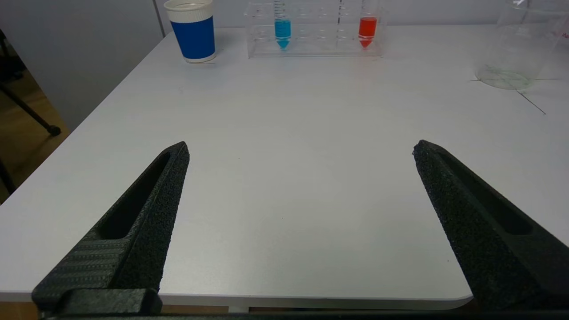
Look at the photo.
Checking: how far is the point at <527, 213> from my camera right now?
It's roughly 0.25 m from the lens.
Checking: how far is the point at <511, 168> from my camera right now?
It's roughly 0.29 m from the lens.
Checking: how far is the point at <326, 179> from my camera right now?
It's roughly 0.29 m from the lens.
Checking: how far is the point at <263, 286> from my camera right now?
It's roughly 0.21 m from the lens.
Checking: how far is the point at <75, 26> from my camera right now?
It's roughly 0.71 m from the lens.
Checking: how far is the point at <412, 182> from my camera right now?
It's roughly 0.28 m from the lens.
